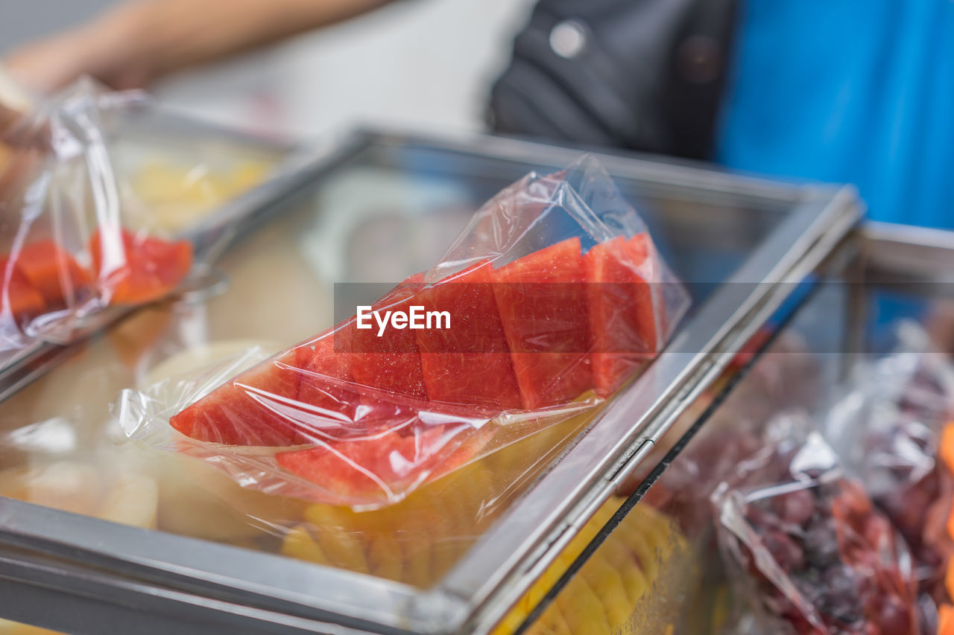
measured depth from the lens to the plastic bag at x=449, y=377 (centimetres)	48.3
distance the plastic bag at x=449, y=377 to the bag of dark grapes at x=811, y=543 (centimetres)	18.9
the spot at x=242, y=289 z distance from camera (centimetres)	65.8
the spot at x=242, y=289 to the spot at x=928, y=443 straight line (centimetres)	36.7
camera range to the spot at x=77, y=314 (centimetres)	60.2
